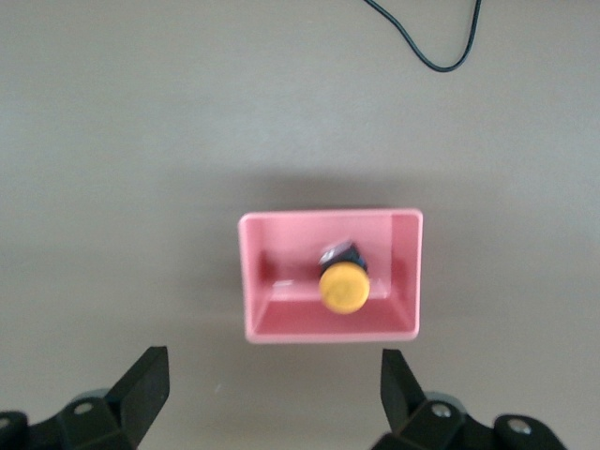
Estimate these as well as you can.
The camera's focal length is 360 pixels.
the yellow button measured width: 4 cm
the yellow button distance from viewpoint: 29 cm
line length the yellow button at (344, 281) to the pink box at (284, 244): 10 cm
